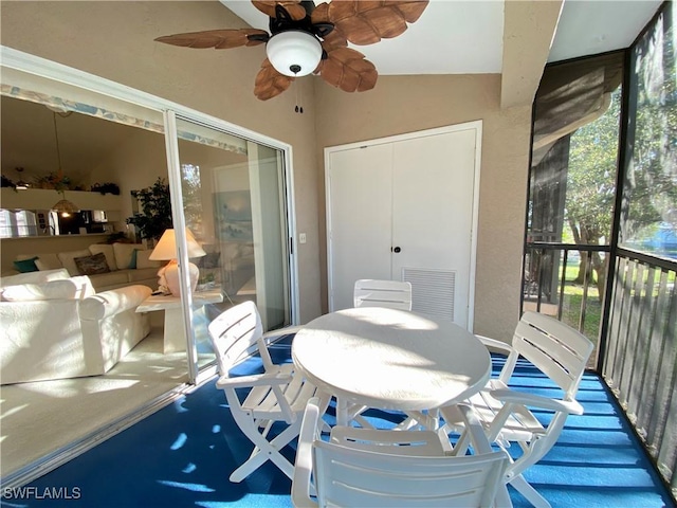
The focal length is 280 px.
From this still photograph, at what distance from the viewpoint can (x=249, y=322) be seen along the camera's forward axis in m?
1.71

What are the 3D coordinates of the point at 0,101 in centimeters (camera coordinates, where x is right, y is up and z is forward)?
(-381, 172, 313)

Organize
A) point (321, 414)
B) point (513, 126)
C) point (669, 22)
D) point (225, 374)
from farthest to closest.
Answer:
1. point (513, 126)
2. point (669, 22)
3. point (225, 374)
4. point (321, 414)

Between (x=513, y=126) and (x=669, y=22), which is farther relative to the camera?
(x=513, y=126)

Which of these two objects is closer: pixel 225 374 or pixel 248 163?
pixel 225 374

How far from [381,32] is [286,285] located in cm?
261

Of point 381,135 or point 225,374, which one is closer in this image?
point 225,374

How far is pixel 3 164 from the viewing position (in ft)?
15.2

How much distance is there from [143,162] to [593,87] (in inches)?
235

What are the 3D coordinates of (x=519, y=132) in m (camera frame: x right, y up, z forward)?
(1.58, 1.05, 2.42)

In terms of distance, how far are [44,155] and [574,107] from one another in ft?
24.9

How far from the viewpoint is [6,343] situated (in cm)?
214

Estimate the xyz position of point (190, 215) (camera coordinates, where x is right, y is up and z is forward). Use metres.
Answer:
(-1.24, 0.32, 2.34)

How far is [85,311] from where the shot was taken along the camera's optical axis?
2.32m

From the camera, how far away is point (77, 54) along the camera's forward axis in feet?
5.00

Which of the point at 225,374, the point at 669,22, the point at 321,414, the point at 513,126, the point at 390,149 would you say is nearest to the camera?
the point at 321,414

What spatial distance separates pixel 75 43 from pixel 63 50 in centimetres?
8

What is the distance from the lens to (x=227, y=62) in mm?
2363

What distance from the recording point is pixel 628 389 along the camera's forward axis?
1.95 metres

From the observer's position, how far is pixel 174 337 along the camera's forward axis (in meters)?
2.82

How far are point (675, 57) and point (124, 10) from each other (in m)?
3.23

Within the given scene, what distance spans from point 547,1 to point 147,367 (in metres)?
3.67

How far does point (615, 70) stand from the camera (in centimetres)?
219
